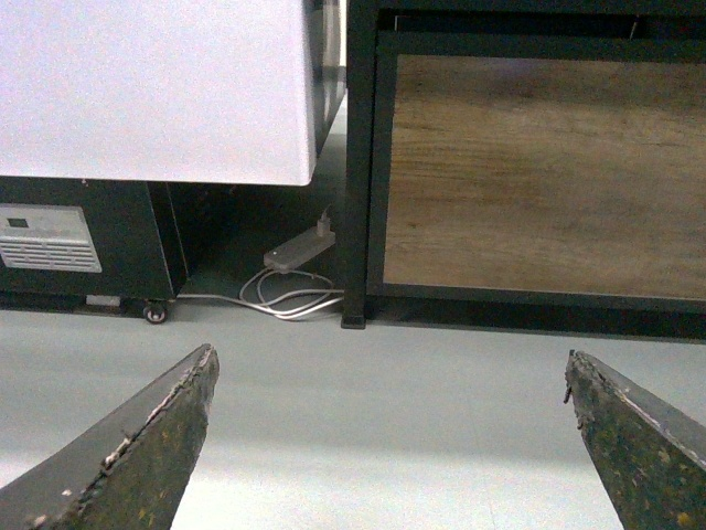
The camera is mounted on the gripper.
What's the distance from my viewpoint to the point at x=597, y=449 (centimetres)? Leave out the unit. 8.9
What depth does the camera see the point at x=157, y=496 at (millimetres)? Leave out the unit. 76
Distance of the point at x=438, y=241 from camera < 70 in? yes
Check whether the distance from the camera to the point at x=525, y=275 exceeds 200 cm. no
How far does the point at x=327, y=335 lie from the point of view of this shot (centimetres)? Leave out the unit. 88.4
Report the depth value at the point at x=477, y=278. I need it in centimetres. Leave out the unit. 83.1
